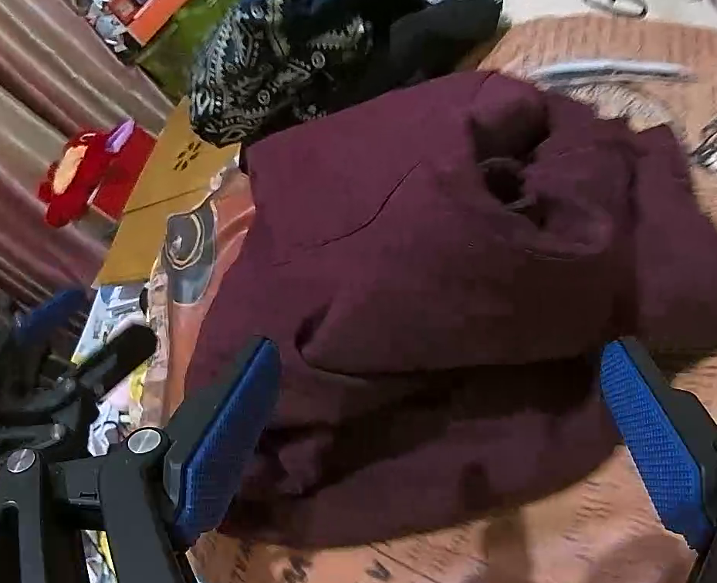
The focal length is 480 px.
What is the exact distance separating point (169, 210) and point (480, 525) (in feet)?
2.541

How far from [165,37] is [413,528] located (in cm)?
169.1

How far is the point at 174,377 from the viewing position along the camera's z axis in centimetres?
47.2

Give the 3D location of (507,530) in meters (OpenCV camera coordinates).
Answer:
(0.057, 0.101, 0.174)

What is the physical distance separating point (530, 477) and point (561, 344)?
0.059m

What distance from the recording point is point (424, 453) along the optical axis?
209mm

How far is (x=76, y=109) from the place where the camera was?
5.017ft

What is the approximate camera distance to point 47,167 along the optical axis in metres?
1.482

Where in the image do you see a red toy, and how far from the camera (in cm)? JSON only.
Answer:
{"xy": [74, 174], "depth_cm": 107.8}

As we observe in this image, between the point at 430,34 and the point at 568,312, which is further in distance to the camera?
the point at 430,34

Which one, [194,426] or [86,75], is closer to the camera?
[194,426]

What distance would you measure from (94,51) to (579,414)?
2.006 metres

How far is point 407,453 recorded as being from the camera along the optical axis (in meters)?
0.213

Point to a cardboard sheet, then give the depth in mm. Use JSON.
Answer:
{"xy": [167, 189], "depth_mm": 846}

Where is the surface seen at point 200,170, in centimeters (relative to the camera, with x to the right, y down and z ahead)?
(-29.2, -20.8, 81.2)

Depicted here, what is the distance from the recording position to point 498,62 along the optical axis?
1.080 feet

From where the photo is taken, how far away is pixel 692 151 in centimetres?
22.8

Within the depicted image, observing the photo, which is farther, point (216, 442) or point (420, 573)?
point (420, 573)

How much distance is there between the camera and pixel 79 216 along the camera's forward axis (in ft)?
3.696
